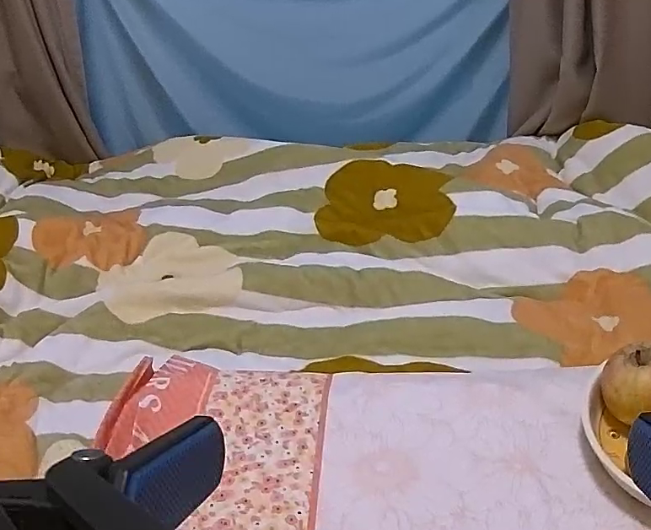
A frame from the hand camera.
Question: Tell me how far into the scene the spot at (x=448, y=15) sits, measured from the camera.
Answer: Looks like 151.1 centimeters.

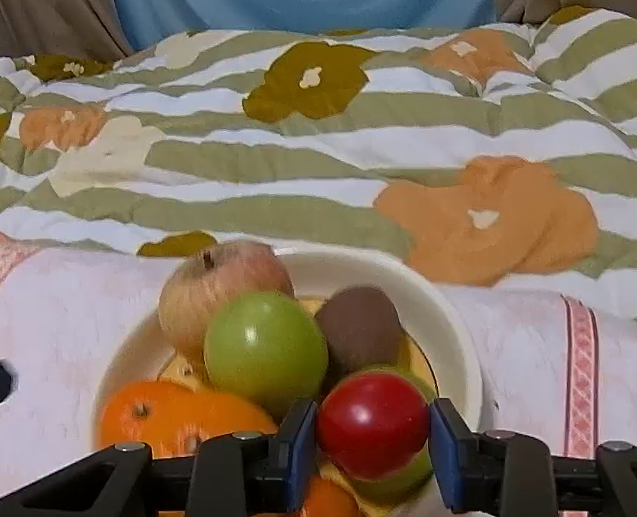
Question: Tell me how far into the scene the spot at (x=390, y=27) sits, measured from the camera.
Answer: Looks like 137.5 centimeters.

